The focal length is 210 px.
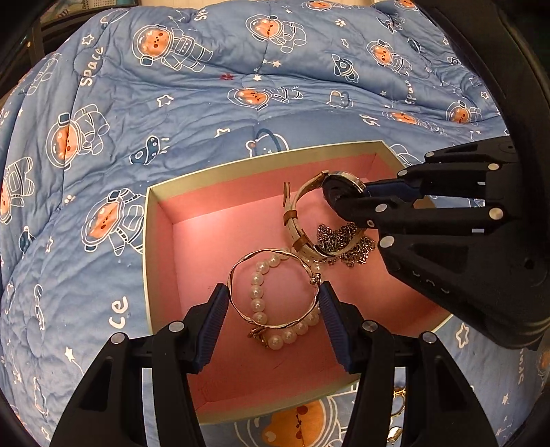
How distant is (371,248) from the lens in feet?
0.522

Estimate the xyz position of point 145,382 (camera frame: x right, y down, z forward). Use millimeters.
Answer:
(-92, 108, 100)

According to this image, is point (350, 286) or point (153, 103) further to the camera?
point (153, 103)

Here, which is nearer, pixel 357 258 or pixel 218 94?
pixel 357 258

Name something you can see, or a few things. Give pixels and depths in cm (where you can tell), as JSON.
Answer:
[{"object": "single gold bangle", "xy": [273, 287]}, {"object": "blue quilt", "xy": [206, 103], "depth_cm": 25.8}]

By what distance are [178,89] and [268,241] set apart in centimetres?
28.4

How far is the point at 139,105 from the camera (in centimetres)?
22.2

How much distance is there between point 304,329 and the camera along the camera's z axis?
0.415 ft

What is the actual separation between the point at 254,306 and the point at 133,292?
0.322 feet

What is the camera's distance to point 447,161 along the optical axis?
9.4 cm

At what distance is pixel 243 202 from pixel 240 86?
243 millimetres

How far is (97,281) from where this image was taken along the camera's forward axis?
13.4 centimetres

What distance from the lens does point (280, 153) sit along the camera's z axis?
0.481ft

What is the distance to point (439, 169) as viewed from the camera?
0.296ft

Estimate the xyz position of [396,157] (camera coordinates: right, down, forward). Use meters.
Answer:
(0.103, -0.063, 0.149)

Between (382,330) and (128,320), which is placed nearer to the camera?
(382,330)

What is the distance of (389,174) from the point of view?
0.544 feet

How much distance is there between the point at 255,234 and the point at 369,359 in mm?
126
